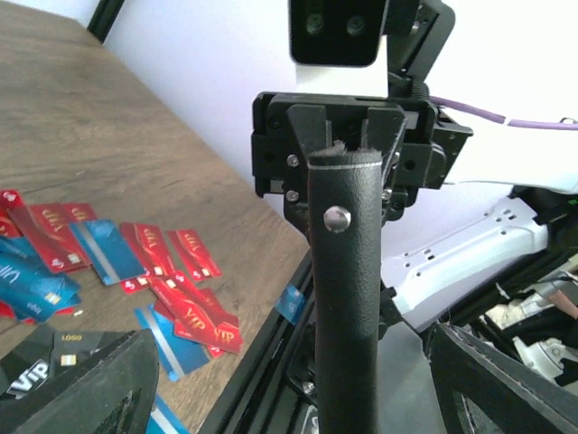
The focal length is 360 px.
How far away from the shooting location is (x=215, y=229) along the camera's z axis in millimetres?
566

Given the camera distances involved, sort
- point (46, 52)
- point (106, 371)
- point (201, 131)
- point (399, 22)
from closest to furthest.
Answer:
point (106, 371), point (399, 22), point (46, 52), point (201, 131)

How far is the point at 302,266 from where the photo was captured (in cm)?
68.2

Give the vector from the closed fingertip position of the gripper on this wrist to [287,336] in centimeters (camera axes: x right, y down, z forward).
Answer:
(-0.8, 13.5, 42.0)

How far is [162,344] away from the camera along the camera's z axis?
36.2 cm

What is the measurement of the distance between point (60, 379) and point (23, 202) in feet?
1.275

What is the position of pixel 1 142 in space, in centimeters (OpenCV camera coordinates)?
(-33.5, -8.9, 40.2)

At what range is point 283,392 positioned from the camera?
424mm

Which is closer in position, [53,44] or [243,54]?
[53,44]

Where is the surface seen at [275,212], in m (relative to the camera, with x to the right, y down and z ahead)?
(-0.036, -0.015, 0.755)

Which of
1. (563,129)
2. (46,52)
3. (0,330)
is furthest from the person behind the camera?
(46,52)

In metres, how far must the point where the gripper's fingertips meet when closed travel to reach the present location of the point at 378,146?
0.102

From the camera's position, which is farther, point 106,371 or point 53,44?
point 53,44

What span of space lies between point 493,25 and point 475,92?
0.110m

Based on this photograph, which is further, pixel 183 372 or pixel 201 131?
pixel 201 131

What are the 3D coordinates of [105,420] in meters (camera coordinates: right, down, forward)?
(-0.040, 0.043, 0.074)

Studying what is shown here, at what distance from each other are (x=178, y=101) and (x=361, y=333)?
819mm

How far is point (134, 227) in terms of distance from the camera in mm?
449

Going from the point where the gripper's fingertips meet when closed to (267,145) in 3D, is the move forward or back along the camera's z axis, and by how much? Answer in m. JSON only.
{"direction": "forward", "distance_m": 0.105}

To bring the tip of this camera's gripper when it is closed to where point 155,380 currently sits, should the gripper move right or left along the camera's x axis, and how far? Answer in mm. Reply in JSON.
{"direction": "left", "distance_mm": 38}

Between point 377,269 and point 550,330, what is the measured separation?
1.512 m

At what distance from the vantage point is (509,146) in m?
0.319

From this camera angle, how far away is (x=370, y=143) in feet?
0.529

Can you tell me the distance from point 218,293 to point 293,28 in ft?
1.234

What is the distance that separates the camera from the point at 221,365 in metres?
0.394

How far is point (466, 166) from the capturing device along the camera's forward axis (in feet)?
1.036

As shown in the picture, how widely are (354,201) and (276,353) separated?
0.429m
